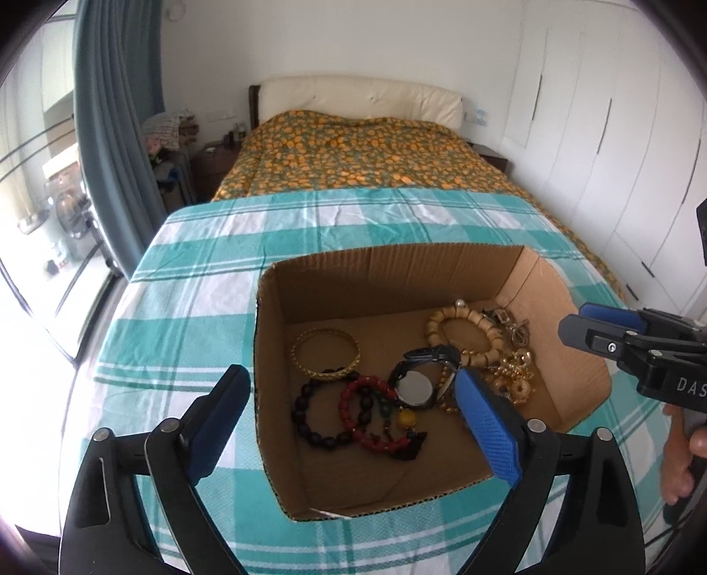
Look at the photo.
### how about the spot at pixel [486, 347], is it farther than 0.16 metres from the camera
yes

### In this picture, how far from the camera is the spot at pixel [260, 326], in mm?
That's 190 millimetres.

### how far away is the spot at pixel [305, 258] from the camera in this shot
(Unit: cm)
22.6 centimetres from the camera.

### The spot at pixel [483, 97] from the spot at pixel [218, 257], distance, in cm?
approx 270.6 centimetres

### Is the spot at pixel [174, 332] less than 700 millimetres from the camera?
yes

